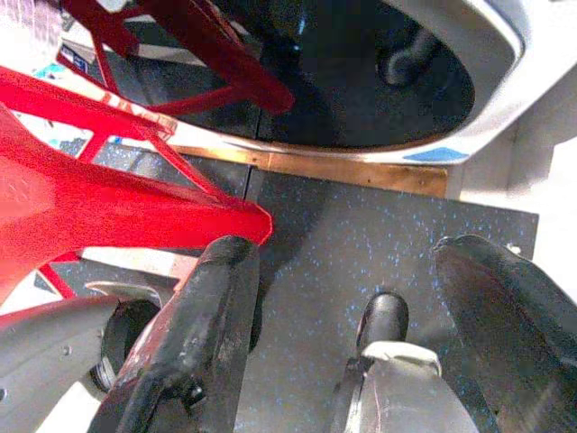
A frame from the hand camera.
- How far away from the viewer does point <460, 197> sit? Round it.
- 28 in
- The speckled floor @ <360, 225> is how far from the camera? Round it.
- 24 in
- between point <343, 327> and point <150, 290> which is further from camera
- point <343, 327>
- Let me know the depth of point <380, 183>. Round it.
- 26 in
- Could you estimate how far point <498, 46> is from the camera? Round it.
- 8 in
